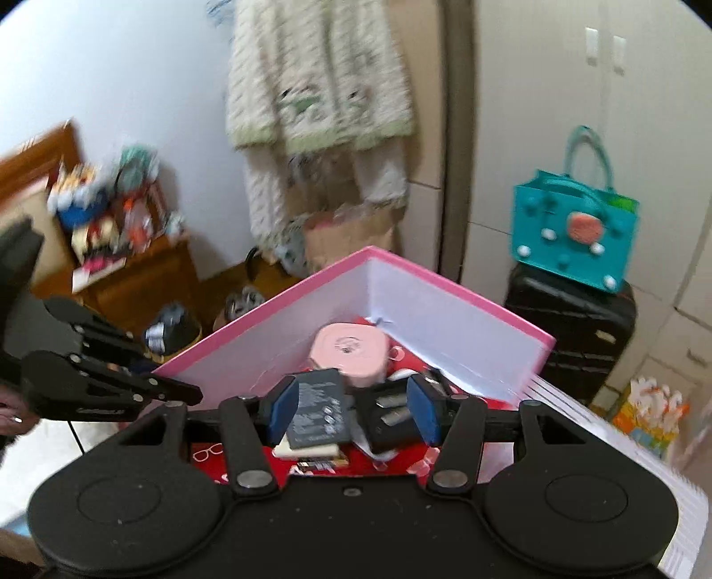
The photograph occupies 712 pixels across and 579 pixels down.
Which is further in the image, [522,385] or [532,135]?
[532,135]

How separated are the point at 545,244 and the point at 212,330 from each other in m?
1.143

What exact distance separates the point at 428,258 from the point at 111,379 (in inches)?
48.28

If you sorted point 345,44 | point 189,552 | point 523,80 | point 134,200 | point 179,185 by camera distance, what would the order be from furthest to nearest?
point 179,185, point 134,200, point 345,44, point 523,80, point 189,552

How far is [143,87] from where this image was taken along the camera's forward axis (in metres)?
0.872

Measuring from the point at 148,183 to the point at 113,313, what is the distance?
0.511 meters

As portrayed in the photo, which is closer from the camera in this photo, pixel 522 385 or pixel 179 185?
pixel 522 385

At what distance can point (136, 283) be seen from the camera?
947mm

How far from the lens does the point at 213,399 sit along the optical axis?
0.899ft

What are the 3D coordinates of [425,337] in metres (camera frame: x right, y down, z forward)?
(0.076, 0.029, 0.340)

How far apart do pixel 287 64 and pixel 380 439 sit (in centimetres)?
89.2

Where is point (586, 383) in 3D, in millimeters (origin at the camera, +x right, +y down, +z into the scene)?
(612, 194, 694)

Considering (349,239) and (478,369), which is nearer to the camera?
(478,369)

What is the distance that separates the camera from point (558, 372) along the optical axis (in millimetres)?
736

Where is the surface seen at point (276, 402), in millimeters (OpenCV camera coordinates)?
(-25, 31, 106)

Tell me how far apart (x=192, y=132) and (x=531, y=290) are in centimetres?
135.1

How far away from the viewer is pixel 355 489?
0.187 feet

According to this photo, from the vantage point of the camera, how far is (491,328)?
10.68 inches

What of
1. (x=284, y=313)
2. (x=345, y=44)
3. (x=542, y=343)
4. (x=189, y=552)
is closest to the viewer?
(x=189, y=552)

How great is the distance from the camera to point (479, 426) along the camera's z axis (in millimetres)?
77

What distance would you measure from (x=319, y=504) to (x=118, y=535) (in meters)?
0.037

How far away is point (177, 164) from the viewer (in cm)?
115.3

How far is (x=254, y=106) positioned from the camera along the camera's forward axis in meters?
0.703
